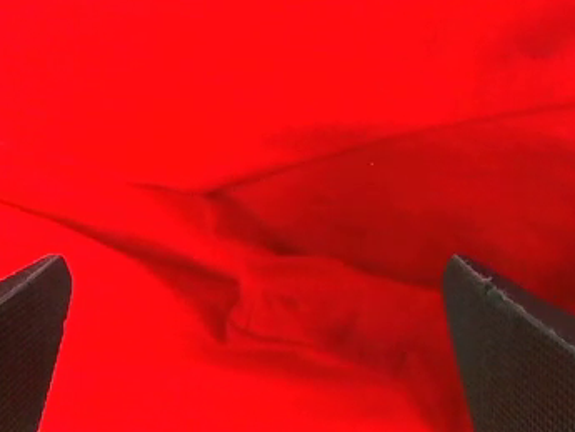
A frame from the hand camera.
[request] Is the spot at (87,140) out past 400 mm from the camera? Reply YES or NO.
[reply] NO.
[request] The spot at (222,204) is how far from the camera? Give it in mm. No need to be exact.
[reply] About 195 mm.
[request] What's the depth to the spot at (364,150)? Give it in mm. No need to be exact.
[reply] About 177 mm.
[request] Say how far the spot at (75,110) is from the spot at (222,204). Give it in mm. No need to be exact.
[reply] About 53 mm.
[request] The spot at (364,150) and the spot at (254,304): distance? Give it in mm. No need to be exact.
[reply] About 62 mm.
[request] Please tell me the depth of the spot at (75,110) as seen from the camera. Give it in mm. No need to be exact.
[reply] About 194 mm.
[request] Can you estimate how far the spot at (87,232) is from the spot at (424,282)? Give it in mm. No need to be exact.
[reply] About 108 mm.
